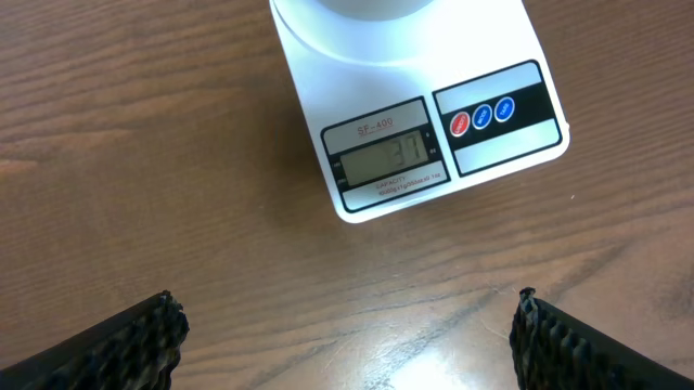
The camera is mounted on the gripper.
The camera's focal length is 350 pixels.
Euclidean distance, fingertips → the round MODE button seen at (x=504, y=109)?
Estimated at 176 mm.

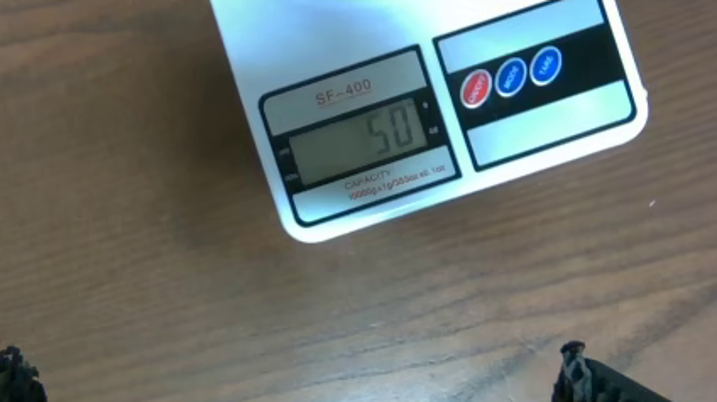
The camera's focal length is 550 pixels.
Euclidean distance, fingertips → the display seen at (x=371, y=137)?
Estimated at 138 mm.

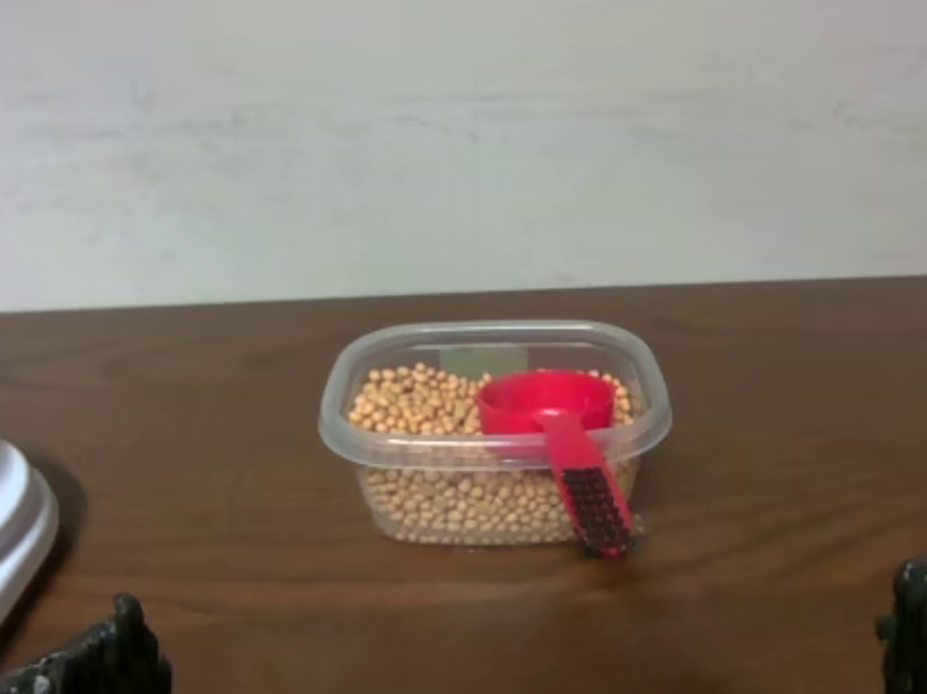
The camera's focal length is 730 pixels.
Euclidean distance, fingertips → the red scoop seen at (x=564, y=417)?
Estimated at 221 mm.

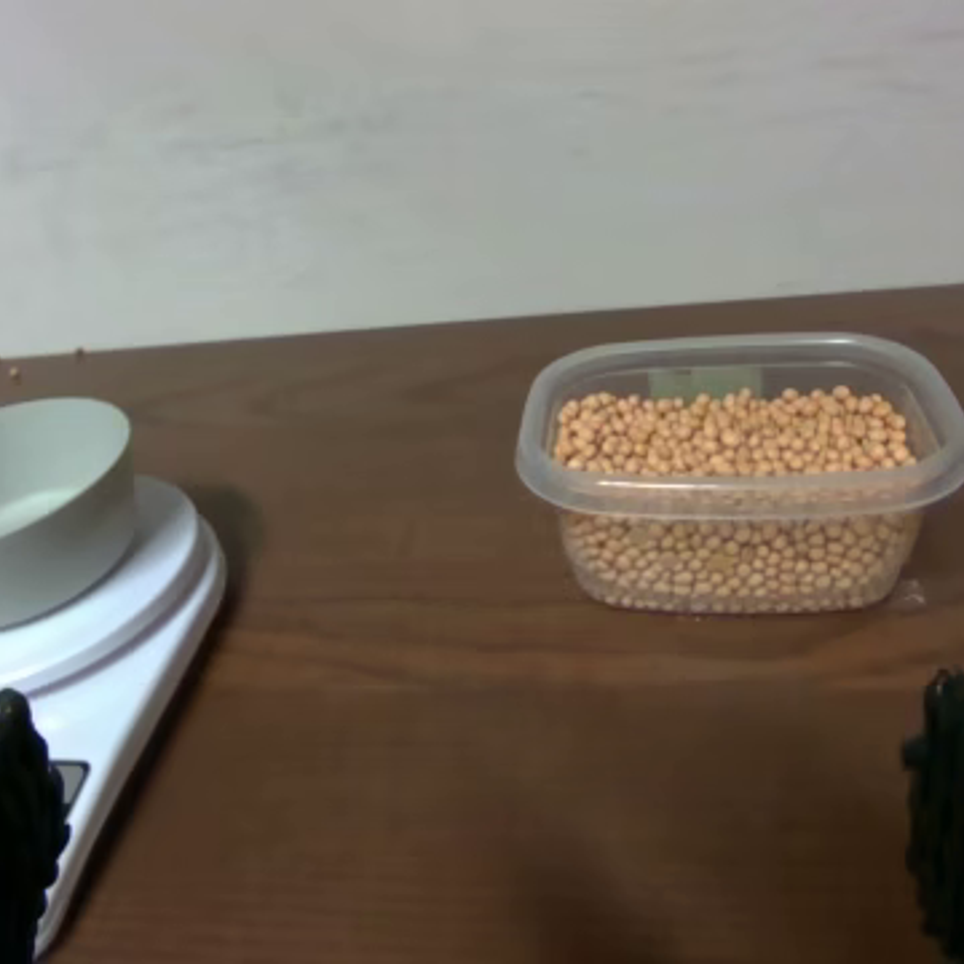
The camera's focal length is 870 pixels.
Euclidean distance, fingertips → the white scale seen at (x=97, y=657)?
Estimated at 268 mm.

